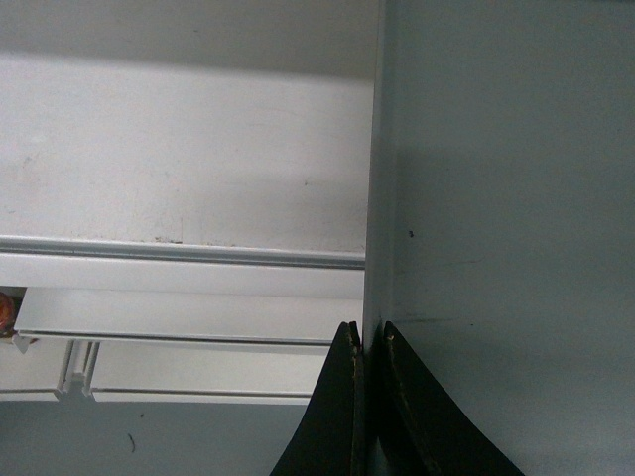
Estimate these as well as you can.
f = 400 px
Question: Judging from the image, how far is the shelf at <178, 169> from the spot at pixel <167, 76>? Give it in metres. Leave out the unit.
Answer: 0.076

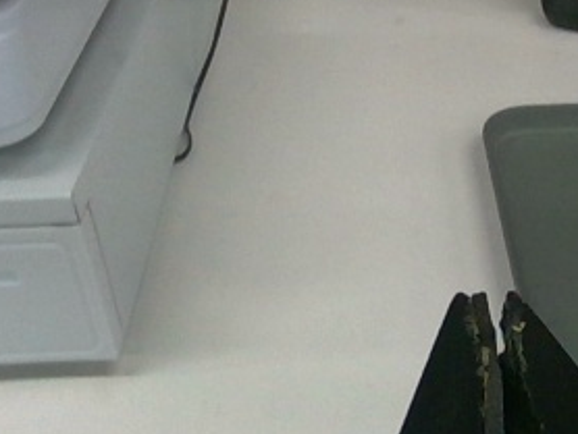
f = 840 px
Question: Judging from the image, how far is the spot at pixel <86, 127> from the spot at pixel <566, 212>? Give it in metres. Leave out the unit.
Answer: 0.267

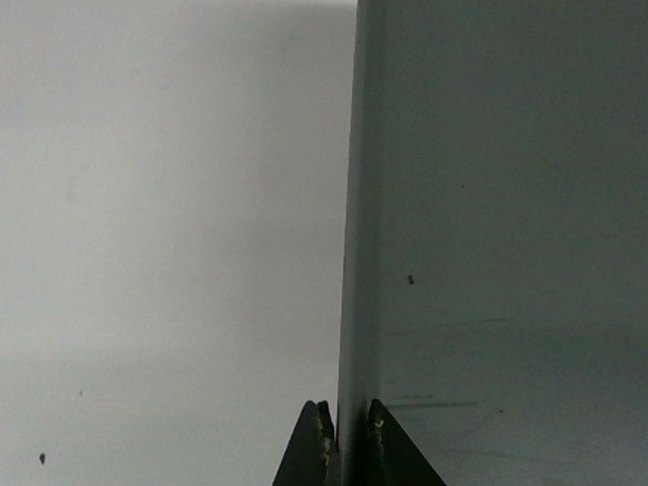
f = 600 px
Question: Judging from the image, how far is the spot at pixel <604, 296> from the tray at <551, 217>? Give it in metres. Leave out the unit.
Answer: 0.019

